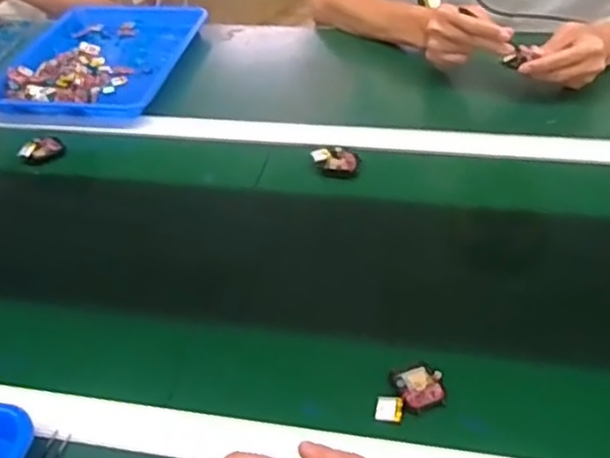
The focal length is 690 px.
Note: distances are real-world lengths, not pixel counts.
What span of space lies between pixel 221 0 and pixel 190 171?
1665 millimetres

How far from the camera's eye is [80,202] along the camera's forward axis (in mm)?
1294

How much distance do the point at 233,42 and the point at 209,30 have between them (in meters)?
0.04

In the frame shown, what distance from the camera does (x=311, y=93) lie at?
3.495 feet

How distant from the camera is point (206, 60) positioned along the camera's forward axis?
3.534 feet

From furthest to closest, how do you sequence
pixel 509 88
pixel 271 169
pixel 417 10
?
1. pixel 509 88
2. pixel 417 10
3. pixel 271 169

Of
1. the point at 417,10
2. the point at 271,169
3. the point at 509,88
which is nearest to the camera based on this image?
the point at 271,169

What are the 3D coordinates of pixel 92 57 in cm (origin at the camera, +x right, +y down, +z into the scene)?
(-31.1, -25.1, 101.0)

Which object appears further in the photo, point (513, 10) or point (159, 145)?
point (513, 10)

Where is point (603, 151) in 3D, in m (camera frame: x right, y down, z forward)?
(0.350, -0.090, 0.815)

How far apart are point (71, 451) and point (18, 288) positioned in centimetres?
77.7

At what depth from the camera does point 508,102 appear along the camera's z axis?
938 millimetres

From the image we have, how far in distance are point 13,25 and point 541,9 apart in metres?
0.85

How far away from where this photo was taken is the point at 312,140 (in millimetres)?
857

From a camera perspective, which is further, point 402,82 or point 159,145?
point 402,82

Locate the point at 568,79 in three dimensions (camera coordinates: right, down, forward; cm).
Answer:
(32.5, -18.4, 85.9)

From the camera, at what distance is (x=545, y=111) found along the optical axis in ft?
3.00

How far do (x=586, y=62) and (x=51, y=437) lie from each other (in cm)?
72.0

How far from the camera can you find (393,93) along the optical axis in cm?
101.6

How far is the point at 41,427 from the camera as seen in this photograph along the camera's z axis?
0.55 meters

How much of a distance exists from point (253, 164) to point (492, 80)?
0.43 m

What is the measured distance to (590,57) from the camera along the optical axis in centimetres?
84.2
